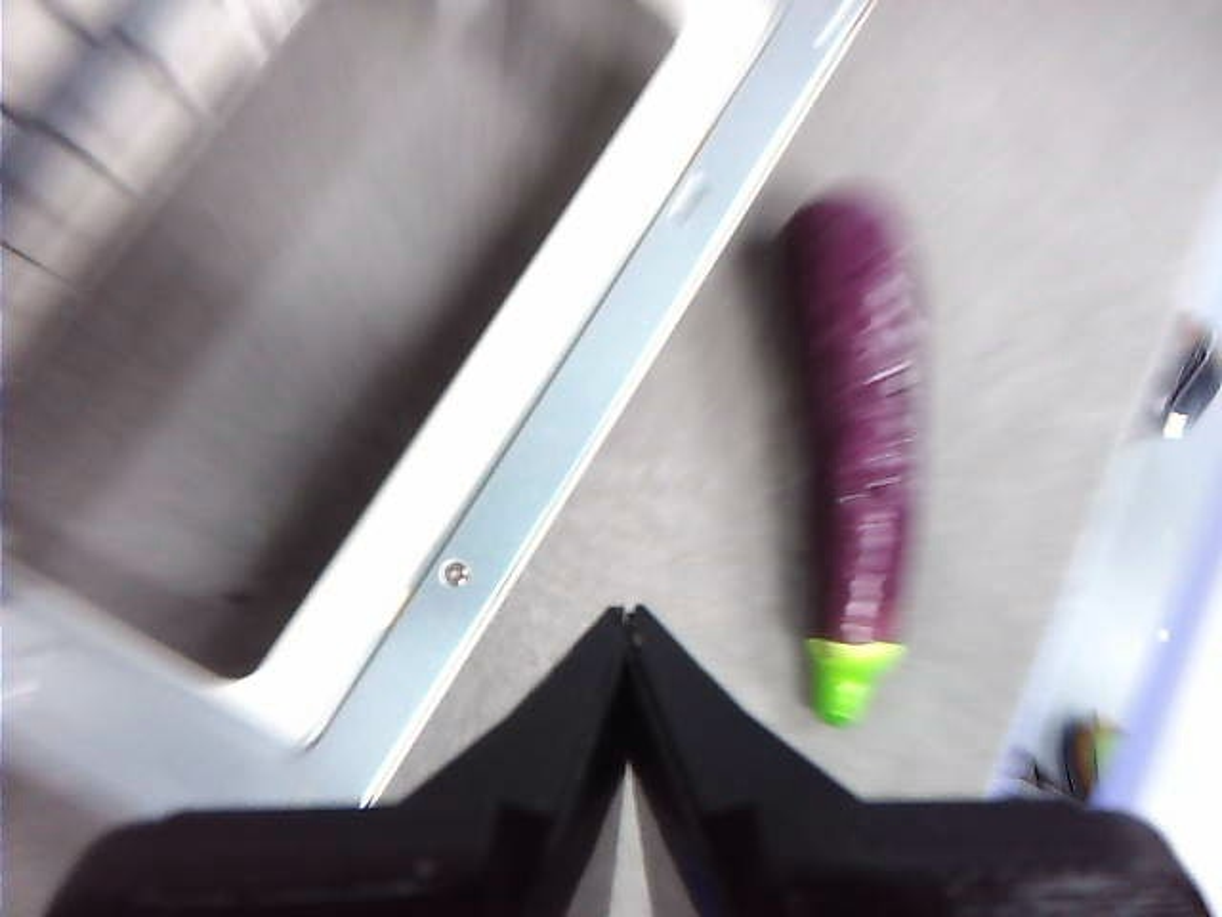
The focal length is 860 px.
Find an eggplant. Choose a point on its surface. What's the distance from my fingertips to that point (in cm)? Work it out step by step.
Where the fingertips would meet: at (631, 668), depth ≈ 12.3 cm
Eggplant: at (854, 447), depth ≈ 27.5 cm
Forward = object depth - fingertip depth = 27.5 - 12.3 = 15.2 cm
Right of the fingertips ≈ 7.2 cm
Down from the fingertips ≈ -3.3 cm
Total distance = √(forward² + right² + down²) = √(15.2² + 7.2² + (-3.3)²) = 17.1 cm
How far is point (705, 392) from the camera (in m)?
0.303
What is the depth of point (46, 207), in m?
0.238
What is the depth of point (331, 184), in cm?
27.7
